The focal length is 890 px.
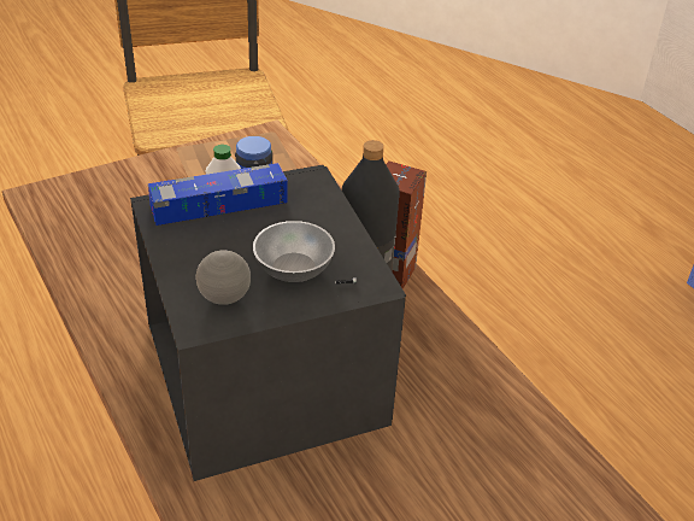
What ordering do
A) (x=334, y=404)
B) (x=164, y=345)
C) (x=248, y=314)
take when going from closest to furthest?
(x=248, y=314) < (x=334, y=404) < (x=164, y=345)

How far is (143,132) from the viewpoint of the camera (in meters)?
2.541

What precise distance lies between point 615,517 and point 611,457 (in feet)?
3.813

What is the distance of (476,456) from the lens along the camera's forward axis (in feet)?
4.120

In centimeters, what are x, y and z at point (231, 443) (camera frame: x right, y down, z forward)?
(-15.3, 24.2, 118.7)

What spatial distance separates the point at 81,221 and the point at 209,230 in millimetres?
507

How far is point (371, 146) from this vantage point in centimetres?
129.0

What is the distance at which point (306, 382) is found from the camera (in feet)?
3.823

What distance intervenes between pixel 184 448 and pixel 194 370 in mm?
212

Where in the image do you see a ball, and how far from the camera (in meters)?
(223, 277), 1.064 meters

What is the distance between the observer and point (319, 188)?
4.282 ft

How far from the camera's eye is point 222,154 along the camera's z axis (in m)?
1.552

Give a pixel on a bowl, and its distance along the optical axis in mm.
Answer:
[293,250], 1185 mm

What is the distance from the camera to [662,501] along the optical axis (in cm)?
219.0

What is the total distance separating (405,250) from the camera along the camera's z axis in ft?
4.776

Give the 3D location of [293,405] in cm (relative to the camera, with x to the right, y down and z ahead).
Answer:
(-7.1, 19.3, 118.5)

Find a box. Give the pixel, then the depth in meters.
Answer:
[217,193], 1.223 meters

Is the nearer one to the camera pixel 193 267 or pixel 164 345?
pixel 193 267

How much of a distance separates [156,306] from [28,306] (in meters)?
1.396
